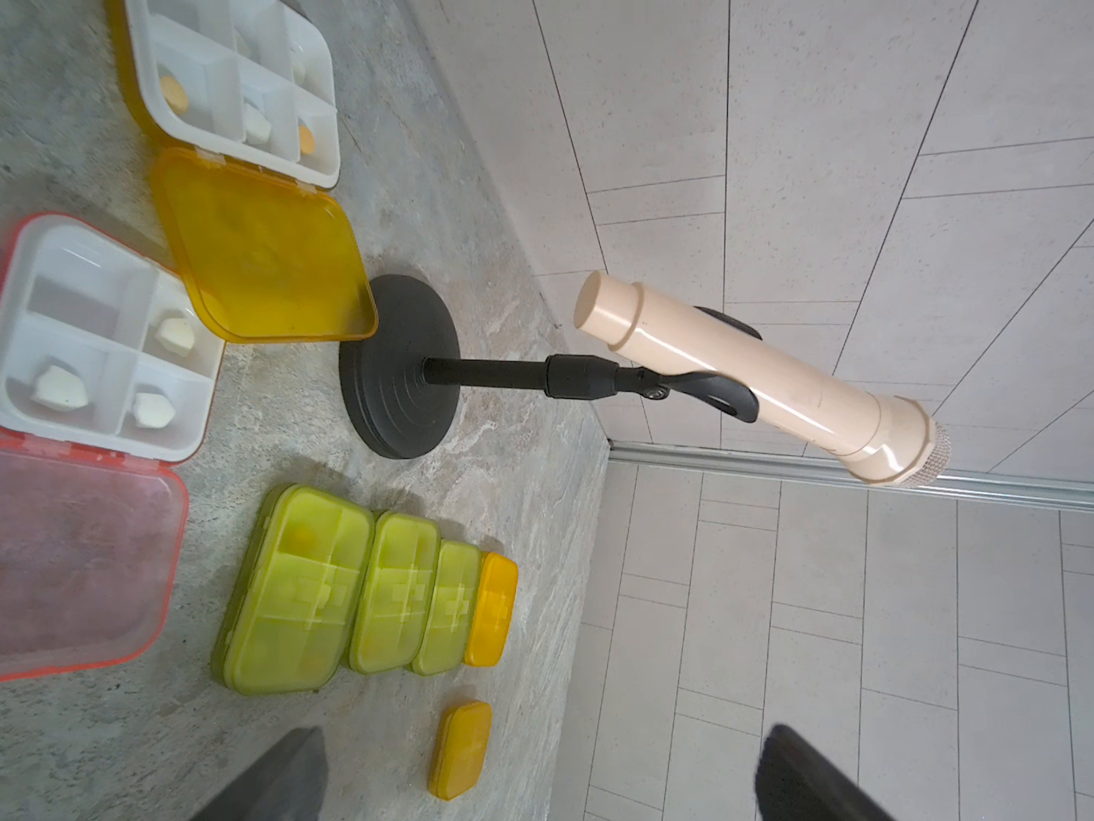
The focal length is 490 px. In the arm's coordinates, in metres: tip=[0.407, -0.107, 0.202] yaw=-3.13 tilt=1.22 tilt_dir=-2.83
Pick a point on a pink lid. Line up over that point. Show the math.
Pink lid: at (39, 585)
Where the gripper would land: (13, 591)
Offset right in the image ≈ 0.006 m
Offset up in the image ≈ -0.001 m
Image right, in the arm's axes = (cos(yaw), sin(yaw)) = (cos(-3.13), sin(-3.13)) = (-1.000, -0.012)
Image up, in the arm's axes = (-sin(yaw), cos(yaw)) = (0.012, -1.000)
Move = offset right × image right + offset up × image up = 0.006 × (-1.000, -0.012) + (-0.001) × (0.012, -1.000) = (-0.006, 0.001) m
Target = tip + move = (0.407, -0.107) + (-0.006, 0.001) = (0.401, -0.106) m
Distance to move = √((-0.006)² + 0.001²) = 0.006 m
Lined up to begin with (within 0.02 m)? 0.006 < 0.02, so yes
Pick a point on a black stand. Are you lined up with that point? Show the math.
Black stand: at (406, 371)
Where the gripper would land: (13, 591)
Offset right in the image ≈ 0.184 m
Offset up in the image ≈ 0.062 m
Image right, in the arm's axes = (cos(yaw), sin(yaw)) = (cos(-3.13), sin(-3.13)) = (-1.000, -0.012)
Image up, in the arm's axes = (-sin(yaw), cos(yaw)) = (0.012, -1.000)
Move = offset right × image right + offset up × image up = 0.184 × (-1.000, -0.012) + 0.062 × (0.012, -1.000) = (-0.183, -0.064) m
Target = tip + move = (0.407, -0.107) + (-0.183, -0.064) = (0.224, -0.171) m
Distance to move = √((-0.183)² + (-0.064)²) = 0.194 m
Lined up (within 0.02 m)? 0.194 ≥ 0.02, so no
